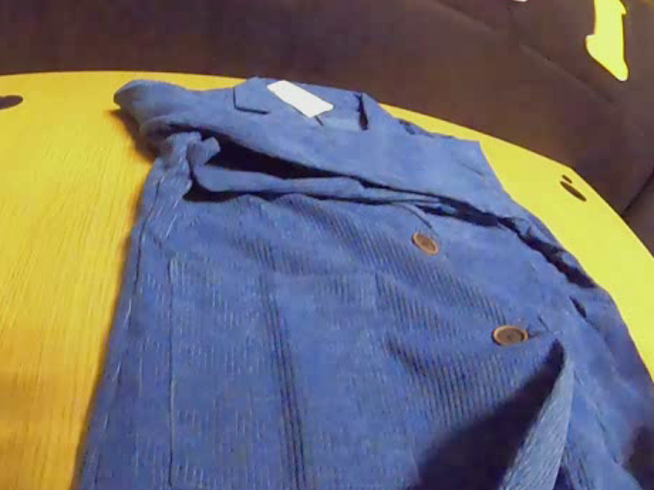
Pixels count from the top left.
<question>Is it the point at column 30, row 456 or the point at column 403, row 476 that's closer to the camera?</question>
<answer>the point at column 30, row 456</answer>
<question>The point at column 424, row 203 is how far from the camera?</question>
<answer>about 14.9 inches</answer>
<question>From where this photo was taken, how far away is the point at column 24, row 33?</question>
<answer>about 16.6 inches</answer>
<question>What's the spatial distance between the point at column 424, row 203 and the point at column 196, row 298?</question>
<answer>about 8.8 inches</answer>
<question>What distance separates the point at column 196, row 298 from the camera?</question>
<answer>about 9.2 inches</answer>
<question>How far is the point at column 287, row 443 located from the point at column 24, row 33?</question>
<answer>about 22.5 inches</answer>
